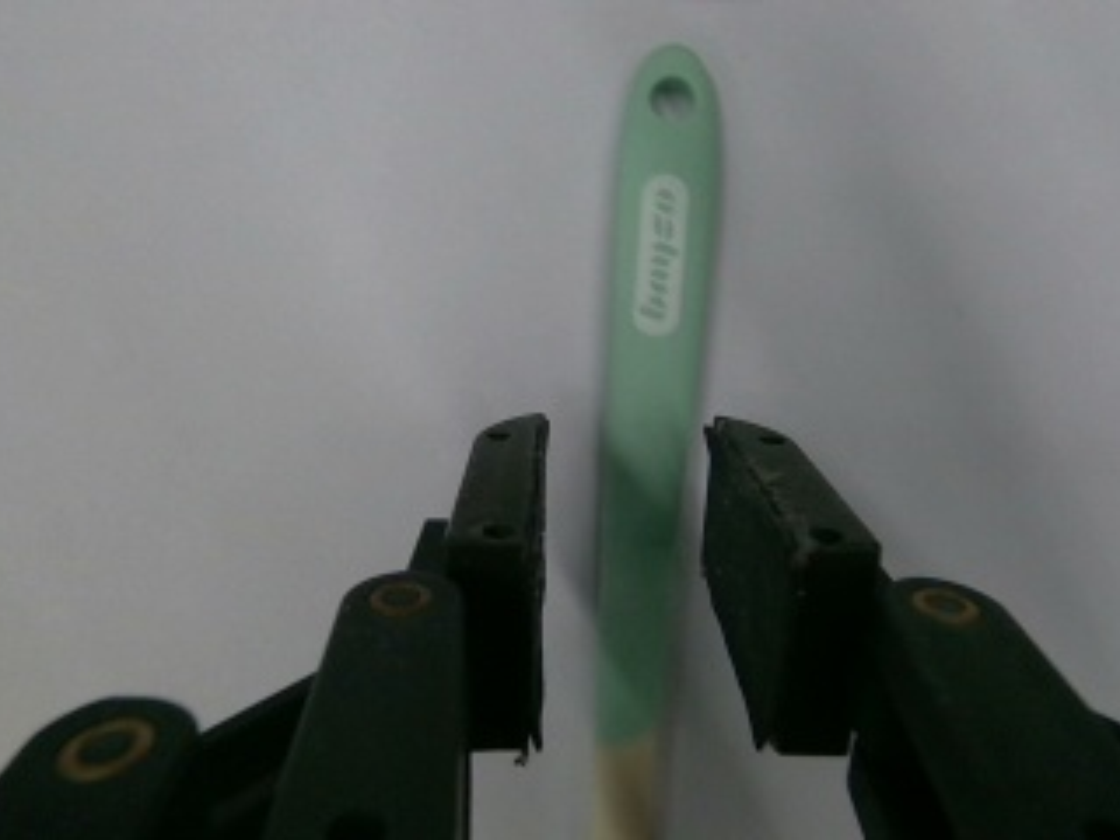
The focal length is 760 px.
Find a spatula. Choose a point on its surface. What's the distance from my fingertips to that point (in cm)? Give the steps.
Where the fingertips would meet: at (611, 463), depth ≈ 11.2 cm
Spatula: at (649, 404), depth ≈ 12.6 cm
Ahead = object depth − fingertip depth = 12.6 − 11.2 = 1.4 cm
Right of the fingertips ≈ 0.7 cm
Down from the fingertips ≈ -0.9 cm
Total distance = √(ahead² + right² + down²) = √(1.4² + 0.7² + (-0.9)²) = 1.8 cm
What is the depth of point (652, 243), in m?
0.125
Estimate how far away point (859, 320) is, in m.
0.127
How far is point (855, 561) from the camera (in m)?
0.069
